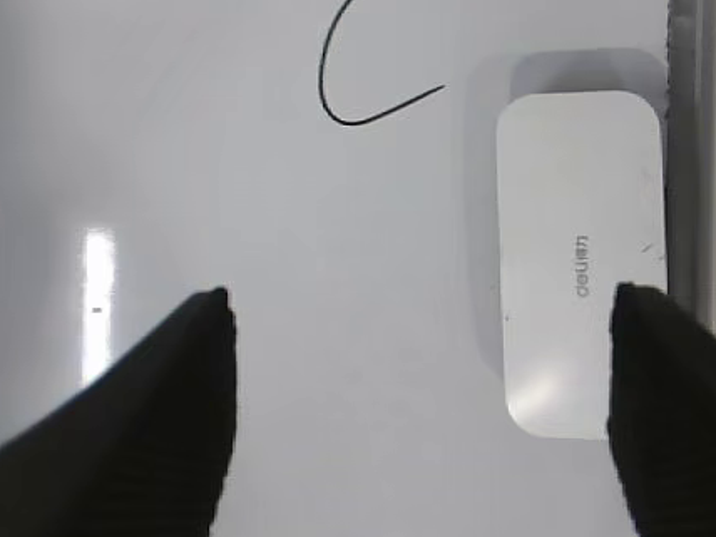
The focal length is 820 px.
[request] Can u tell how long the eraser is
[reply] It comes to about 139 mm.
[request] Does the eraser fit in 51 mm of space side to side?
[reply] no
